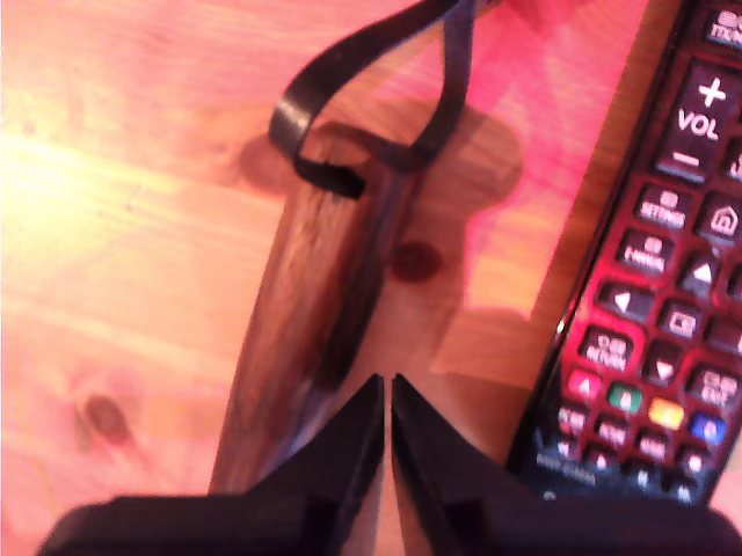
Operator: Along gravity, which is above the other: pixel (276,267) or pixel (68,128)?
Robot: pixel (276,267)
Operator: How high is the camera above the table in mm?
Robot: 147 millimetres
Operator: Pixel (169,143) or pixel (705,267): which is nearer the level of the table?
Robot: pixel (169,143)
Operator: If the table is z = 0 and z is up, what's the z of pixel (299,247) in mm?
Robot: 26 millimetres
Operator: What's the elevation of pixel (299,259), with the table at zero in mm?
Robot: 27 millimetres
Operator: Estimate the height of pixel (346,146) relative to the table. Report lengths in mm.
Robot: 28 millimetres
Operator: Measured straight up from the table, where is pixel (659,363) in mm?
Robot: 24 millimetres
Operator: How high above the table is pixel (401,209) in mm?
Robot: 22 millimetres
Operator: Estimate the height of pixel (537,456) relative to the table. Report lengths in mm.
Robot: 23 millimetres
